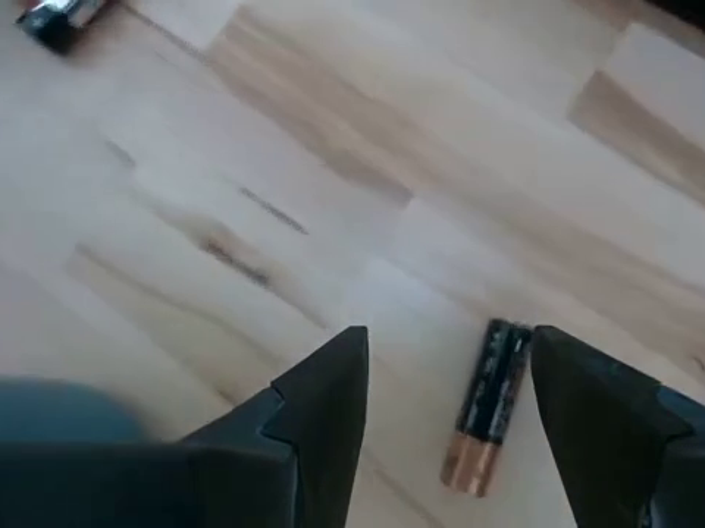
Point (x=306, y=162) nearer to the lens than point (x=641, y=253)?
Nope.
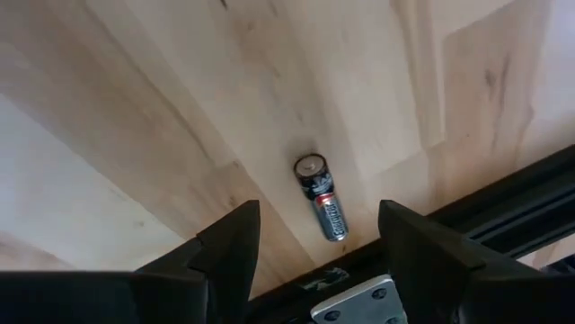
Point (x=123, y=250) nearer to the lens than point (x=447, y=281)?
Nope.
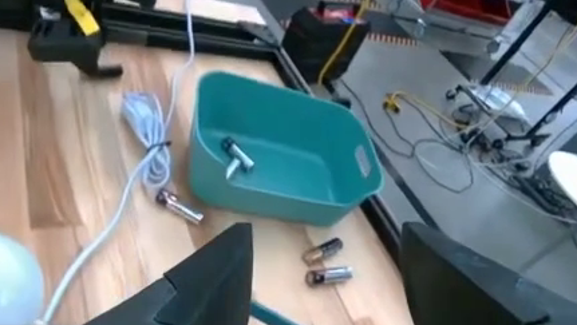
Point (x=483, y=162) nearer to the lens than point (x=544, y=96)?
Yep.
